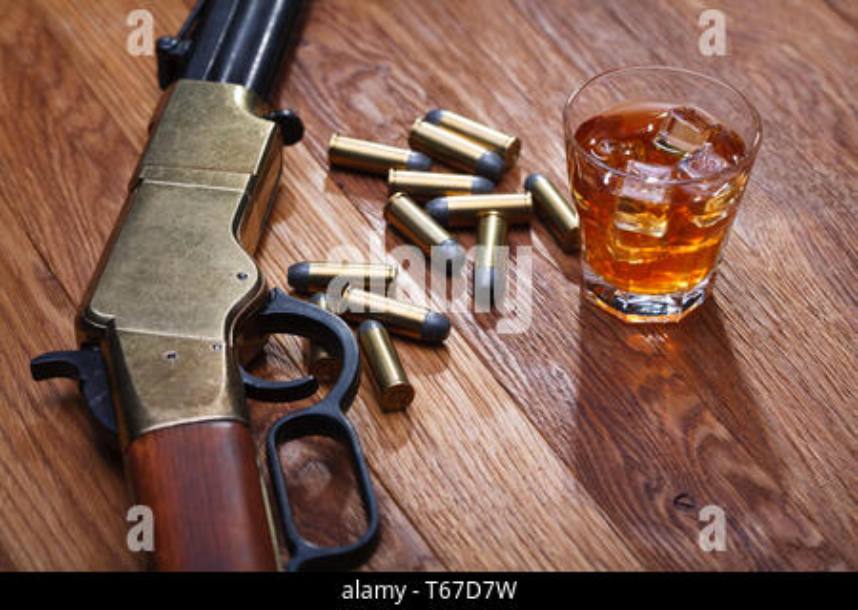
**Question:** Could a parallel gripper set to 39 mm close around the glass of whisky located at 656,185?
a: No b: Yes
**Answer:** a

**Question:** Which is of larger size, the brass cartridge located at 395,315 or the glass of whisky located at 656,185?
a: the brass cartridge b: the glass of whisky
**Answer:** b

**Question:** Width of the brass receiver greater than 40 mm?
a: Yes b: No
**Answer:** a

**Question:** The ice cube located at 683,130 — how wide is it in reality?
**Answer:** 22 mm.

